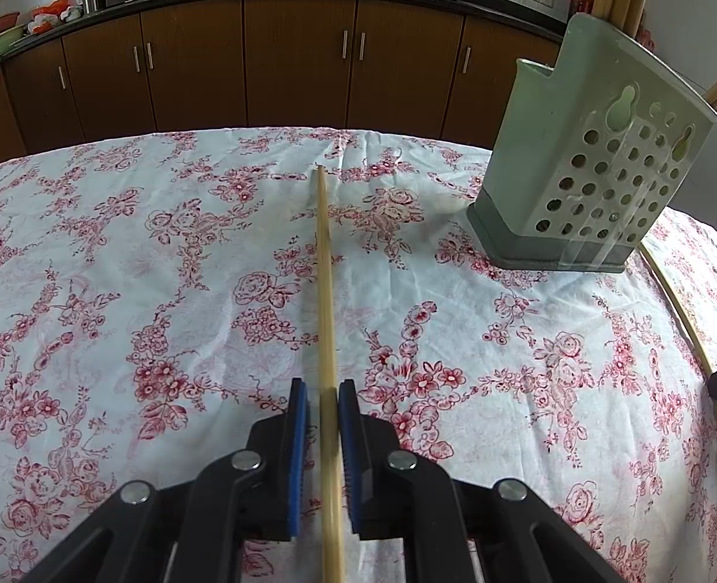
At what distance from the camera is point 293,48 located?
1029 mm

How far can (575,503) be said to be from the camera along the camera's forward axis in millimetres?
109

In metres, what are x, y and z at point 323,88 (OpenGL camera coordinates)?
(-0.110, 0.740, -1.156)

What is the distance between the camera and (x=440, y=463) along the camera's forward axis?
118 mm

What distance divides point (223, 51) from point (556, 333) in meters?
1.325

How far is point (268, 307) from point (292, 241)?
45mm

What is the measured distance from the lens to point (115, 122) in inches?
43.46

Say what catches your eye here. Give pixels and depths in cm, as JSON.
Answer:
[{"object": "floral tablecloth", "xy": [88, 304], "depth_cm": 13.9}, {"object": "pale green perforated utensil holder", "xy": [586, 156], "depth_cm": 14.0}, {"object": "long bamboo chopstick", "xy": [324, 286], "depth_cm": 16.1}]

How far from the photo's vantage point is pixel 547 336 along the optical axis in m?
0.165

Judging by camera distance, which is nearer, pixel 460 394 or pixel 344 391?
pixel 344 391

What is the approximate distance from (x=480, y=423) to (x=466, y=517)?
0.221ft

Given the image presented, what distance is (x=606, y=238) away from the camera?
188 millimetres

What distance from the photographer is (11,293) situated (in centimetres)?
13.2

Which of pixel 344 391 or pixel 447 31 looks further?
pixel 447 31

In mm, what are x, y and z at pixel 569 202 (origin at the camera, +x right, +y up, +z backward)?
(113, 48, -164)

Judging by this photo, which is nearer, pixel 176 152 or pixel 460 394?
pixel 460 394

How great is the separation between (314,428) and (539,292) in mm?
144

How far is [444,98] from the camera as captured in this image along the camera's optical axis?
1.209 metres
